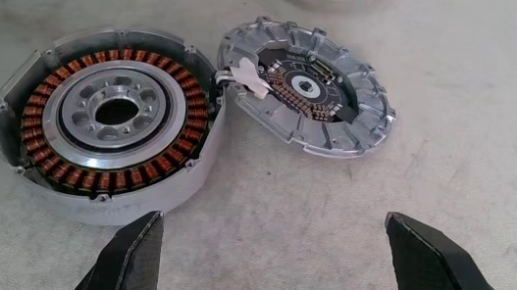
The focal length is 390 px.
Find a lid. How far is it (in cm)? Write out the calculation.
Location: (320, 99)
Edges: (230, 32), (381, 143)
Size in the image = sqrt((381 - 230)^2 + (143 - 32)^2) = 187 px
True size: about 8.9 cm
Depth = focal length * true size / size in the image = 390 * 8.9 / 187 = 18.6 cm
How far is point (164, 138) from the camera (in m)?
0.154
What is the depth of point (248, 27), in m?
0.196
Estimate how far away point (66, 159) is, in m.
0.146
